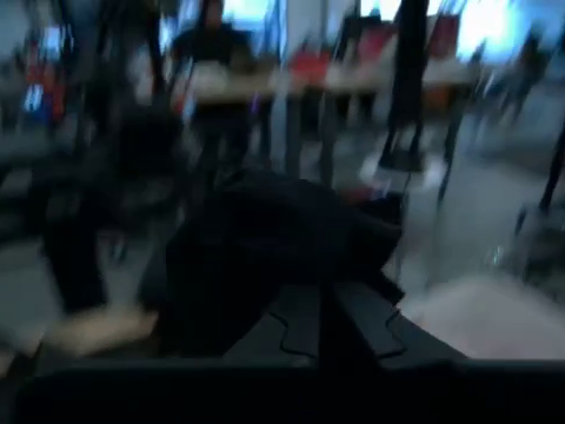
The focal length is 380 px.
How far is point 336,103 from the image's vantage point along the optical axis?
100.61 inches

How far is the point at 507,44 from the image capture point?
10.186 ft

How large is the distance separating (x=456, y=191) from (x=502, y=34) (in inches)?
52.78

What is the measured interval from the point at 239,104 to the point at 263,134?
275 millimetres

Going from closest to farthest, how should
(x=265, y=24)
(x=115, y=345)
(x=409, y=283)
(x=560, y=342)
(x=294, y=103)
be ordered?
(x=560, y=342)
(x=115, y=345)
(x=409, y=283)
(x=294, y=103)
(x=265, y=24)

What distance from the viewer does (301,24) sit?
3.160m

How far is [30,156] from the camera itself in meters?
0.913

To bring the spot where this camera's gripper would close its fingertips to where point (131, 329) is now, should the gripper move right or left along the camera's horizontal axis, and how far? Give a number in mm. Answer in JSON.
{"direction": "left", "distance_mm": 287}

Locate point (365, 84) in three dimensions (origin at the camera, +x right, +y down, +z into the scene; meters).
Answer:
(0.518, -0.798, 2.386)

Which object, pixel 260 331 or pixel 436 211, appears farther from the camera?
pixel 436 211

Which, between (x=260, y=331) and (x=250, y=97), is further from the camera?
(x=250, y=97)

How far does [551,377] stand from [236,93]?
2.313 metres

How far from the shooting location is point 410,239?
246.8 centimetres

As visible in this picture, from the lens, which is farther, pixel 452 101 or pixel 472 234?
pixel 452 101

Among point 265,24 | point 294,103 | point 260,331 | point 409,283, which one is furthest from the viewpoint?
point 265,24

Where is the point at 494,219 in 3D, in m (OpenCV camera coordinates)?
(1.471, 0.052, 2.632)

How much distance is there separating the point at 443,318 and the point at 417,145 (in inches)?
56.22

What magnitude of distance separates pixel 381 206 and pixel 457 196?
1.085 metres

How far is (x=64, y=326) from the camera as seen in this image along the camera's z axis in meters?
0.713

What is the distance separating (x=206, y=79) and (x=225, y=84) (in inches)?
5.44

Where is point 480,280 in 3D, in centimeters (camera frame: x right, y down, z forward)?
(24.4, 8.5, 46.7)

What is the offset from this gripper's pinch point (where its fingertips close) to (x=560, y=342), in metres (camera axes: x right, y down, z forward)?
(0.287, 0.120, 0.294)

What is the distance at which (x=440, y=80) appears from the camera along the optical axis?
2799mm

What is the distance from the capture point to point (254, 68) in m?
2.462

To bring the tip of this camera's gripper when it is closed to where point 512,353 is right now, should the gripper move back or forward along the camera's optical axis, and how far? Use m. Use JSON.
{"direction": "forward", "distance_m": 0.334}

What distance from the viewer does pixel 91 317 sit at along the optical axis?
74.2 centimetres

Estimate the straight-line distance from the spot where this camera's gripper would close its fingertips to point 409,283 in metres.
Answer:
2.102
